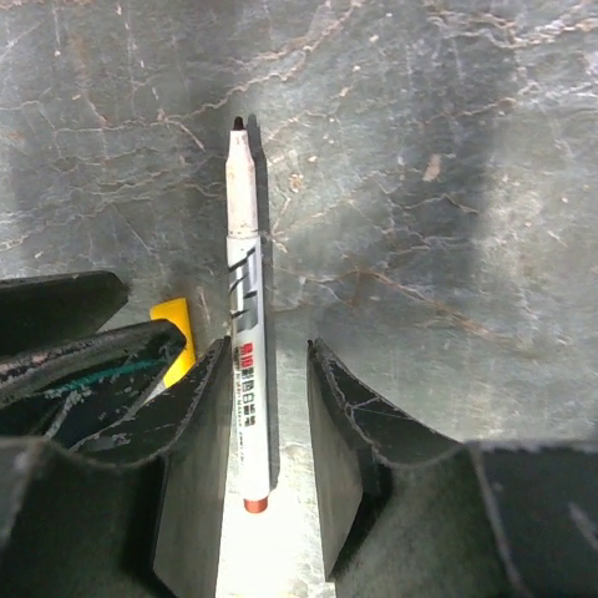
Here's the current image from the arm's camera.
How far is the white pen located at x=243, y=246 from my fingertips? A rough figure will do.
4cm.

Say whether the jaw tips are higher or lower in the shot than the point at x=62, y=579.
Higher.

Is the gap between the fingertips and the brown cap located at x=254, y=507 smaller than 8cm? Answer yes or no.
Yes

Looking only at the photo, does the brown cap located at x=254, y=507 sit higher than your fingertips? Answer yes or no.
No.

